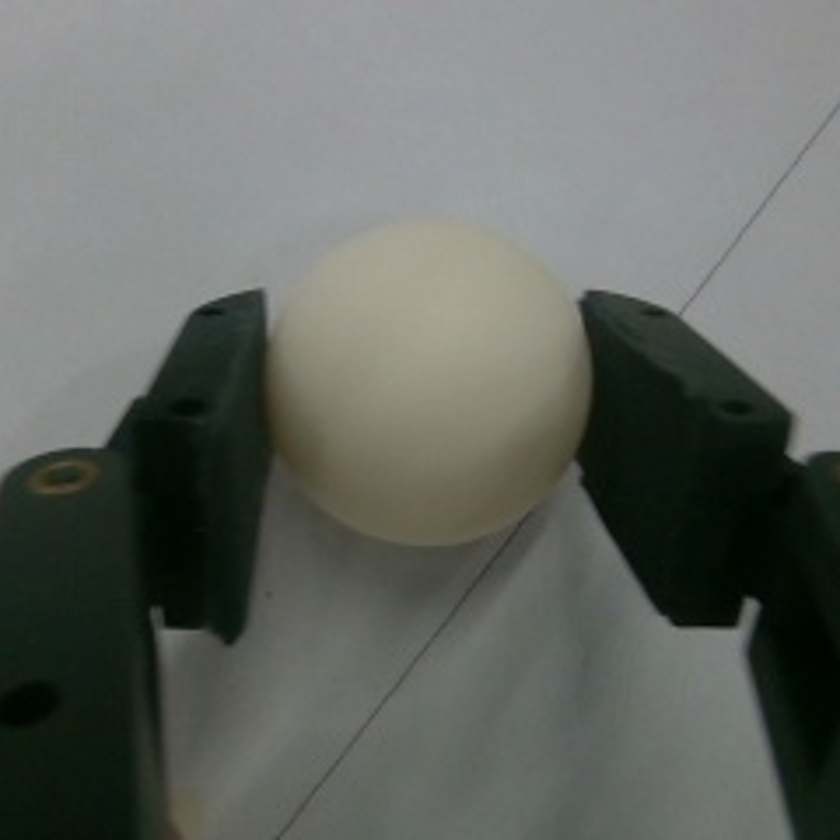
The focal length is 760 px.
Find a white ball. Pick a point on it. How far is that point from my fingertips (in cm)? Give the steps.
Where the fingertips would meet: pixel (407, 387), depth: about 10.8 cm
White ball: pixel (428, 358), depth: about 8.0 cm
Forward = object depth - fingertip depth = 8.0 - 10.8 = -2.8 cm
Right of the fingertips: about 0.1 cm
Down from the fingertips: about -0.2 cm
Total distance = sqrt(forward^2 + right^2 + down^2) = sqrt((-2.8)^2 + 0.1^2 + (-0.2)^2) = 2.8 cm
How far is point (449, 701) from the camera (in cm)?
10.2
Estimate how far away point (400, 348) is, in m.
0.081
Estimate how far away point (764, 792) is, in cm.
10.3
